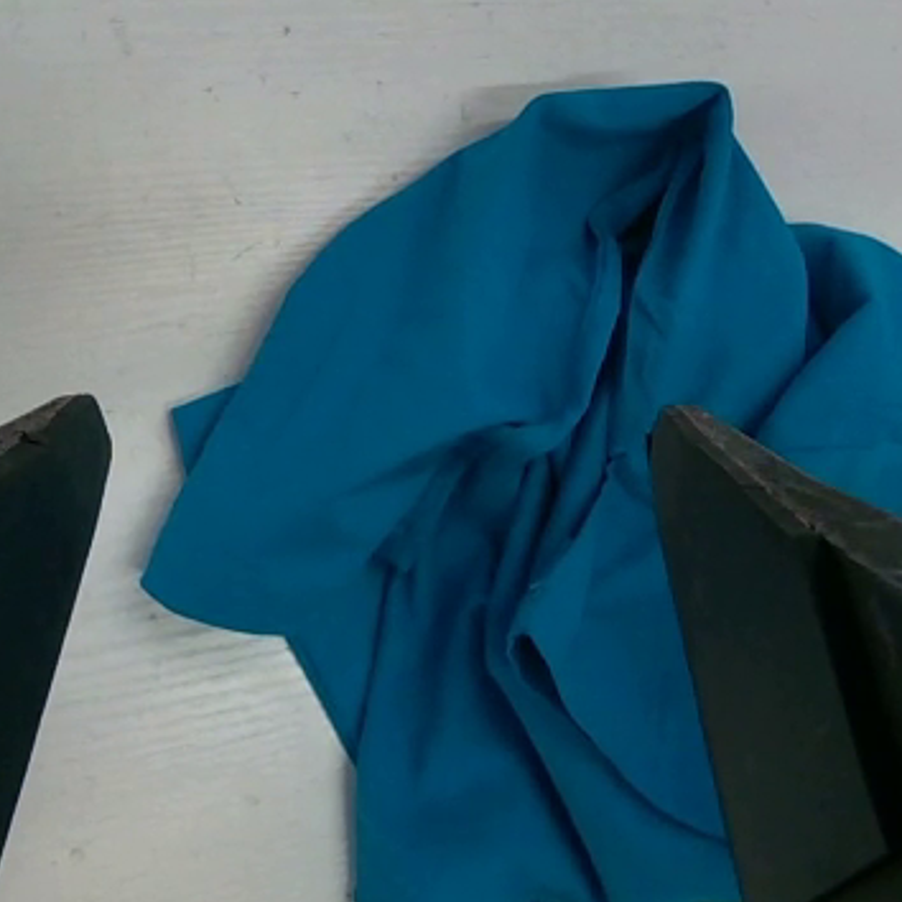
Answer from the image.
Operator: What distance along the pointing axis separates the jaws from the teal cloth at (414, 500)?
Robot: 2.6 inches
